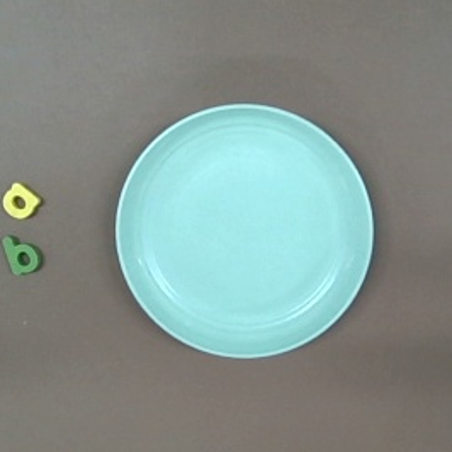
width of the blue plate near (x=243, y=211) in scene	20 centimetres.
